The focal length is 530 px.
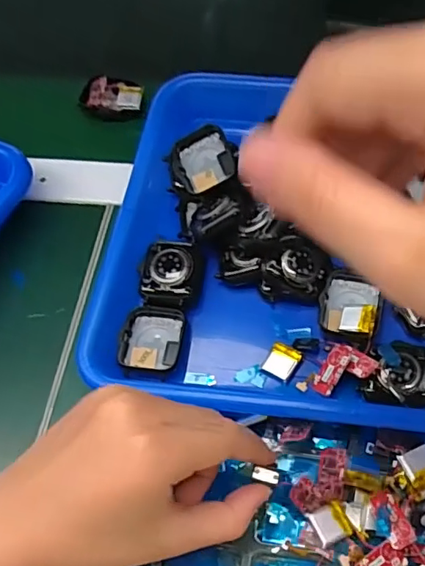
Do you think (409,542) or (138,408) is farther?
(409,542)

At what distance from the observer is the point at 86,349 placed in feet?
1.005

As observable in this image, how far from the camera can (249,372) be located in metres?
0.307

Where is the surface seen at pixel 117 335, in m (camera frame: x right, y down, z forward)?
(-0.055, 0.033, 0.319)

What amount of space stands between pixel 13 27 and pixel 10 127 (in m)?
0.239

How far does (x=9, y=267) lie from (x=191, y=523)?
0.836 feet

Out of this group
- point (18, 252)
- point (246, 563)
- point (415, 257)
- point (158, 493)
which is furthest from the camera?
point (18, 252)

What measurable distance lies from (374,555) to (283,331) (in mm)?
137

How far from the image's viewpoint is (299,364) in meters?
0.302

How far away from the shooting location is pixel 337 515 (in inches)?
9.89

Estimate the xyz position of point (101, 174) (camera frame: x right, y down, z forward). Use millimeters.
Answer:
(-87, -84, 461)

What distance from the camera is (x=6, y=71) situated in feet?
4.836

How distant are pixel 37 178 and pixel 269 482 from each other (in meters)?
0.293

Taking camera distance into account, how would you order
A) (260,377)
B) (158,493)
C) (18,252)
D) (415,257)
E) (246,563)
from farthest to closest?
(18,252), (260,377), (246,563), (158,493), (415,257)

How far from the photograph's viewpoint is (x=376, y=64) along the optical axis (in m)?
0.121

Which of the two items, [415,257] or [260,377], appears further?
[260,377]

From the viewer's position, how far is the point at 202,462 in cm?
21.0

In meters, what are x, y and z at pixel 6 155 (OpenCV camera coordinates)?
(-0.137, -0.084, 0.399)

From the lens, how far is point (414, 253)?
0.392 feet

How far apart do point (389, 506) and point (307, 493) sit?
0.044m

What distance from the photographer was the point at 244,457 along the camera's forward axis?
0.751 feet

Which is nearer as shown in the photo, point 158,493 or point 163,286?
point 158,493

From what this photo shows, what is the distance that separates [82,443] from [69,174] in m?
0.283
